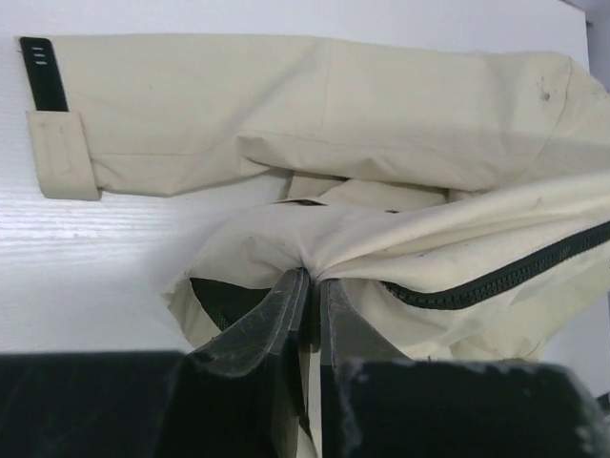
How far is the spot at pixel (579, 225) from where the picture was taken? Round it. ~9 inches
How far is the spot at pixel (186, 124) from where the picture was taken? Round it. ~14 inches
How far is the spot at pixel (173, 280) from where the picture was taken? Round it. ~14 inches
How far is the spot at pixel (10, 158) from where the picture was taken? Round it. ~12 inches
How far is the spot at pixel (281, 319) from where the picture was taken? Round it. ~4 inches
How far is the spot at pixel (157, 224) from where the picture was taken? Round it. ~14 inches
